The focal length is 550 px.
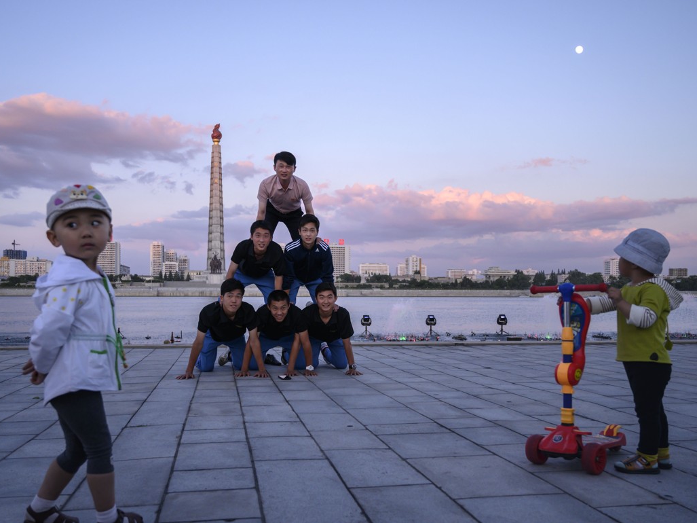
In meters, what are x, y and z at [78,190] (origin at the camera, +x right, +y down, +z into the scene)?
(-1.27, -0.33, 2.52)

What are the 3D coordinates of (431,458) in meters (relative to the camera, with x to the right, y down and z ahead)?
(0.57, 1.37, 3.88)

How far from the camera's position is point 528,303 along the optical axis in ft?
214

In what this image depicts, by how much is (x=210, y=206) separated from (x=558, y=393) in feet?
204

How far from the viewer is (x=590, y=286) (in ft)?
12.3

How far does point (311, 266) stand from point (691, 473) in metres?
5.40

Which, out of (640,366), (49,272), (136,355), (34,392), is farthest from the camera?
(136,355)

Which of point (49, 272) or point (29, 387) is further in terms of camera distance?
point (29, 387)

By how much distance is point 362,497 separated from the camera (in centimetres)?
311

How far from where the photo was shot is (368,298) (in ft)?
242

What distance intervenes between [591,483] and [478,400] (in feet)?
8.77

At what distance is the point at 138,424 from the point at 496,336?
12.8 meters

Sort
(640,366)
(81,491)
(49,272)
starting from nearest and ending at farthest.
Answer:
1. (49,272)
2. (81,491)
3. (640,366)

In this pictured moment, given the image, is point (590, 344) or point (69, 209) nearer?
point (69, 209)

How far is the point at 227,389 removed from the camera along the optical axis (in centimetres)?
666

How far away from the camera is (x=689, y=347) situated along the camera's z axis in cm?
1304

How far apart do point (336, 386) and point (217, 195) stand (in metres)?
60.0

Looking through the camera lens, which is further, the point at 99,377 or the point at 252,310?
the point at 252,310

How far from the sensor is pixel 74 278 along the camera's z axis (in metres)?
2.44

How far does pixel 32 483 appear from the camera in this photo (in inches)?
128

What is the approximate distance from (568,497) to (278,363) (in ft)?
21.7

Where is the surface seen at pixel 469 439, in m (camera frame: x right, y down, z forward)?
(0.95, 1.40, 4.42)

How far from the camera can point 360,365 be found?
9.13m
